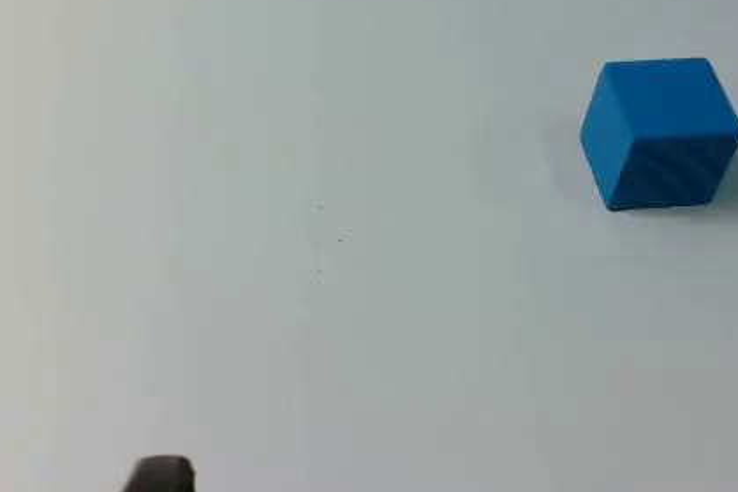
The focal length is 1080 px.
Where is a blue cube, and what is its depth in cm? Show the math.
Position in the image: (661, 134)
Edges: (656, 61), (666, 207)
Apparent span = √((666 - 656)² + (207 - 61)²) = 146 px
Physical span ≈ 6.9 cm
Depth = focal length · physical span / apparent span = 1080 · 6.9 / 146 = 51.0 cm
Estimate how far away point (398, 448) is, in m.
0.443
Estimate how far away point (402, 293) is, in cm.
49.3
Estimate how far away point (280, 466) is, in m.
0.439
